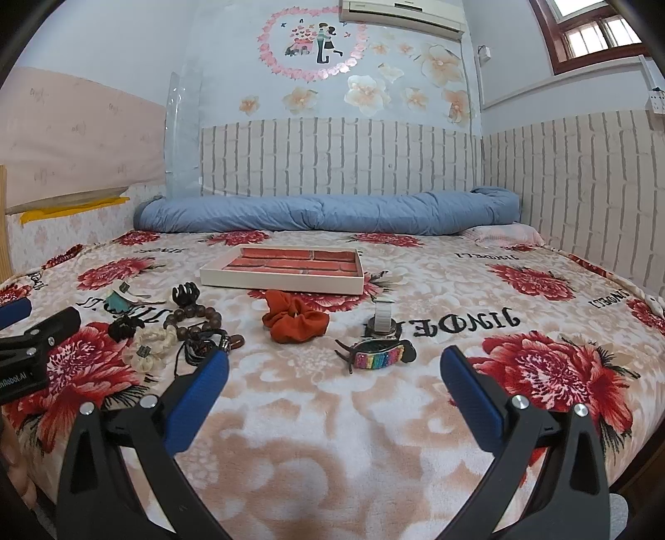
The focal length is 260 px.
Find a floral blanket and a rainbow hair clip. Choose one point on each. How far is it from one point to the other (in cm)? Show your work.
Floral blanket: at (303, 449), depth ≈ 15.5 cm
Rainbow hair clip: at (370, 353), depth ≈ 25.9 cm
Gap in the image plane ≈ 7.6 cm
Depth gap = 25.9 − 15.5 = 10.4 cm
Straight-line distance = √(gap in the image plane² + depth gap²) = √(7.6² + 10.4²) = 12.9 cm
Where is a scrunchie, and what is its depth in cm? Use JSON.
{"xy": [151, 344], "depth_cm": 24.7}
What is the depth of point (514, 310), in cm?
38.8
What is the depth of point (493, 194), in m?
1.086
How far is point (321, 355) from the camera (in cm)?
28.7
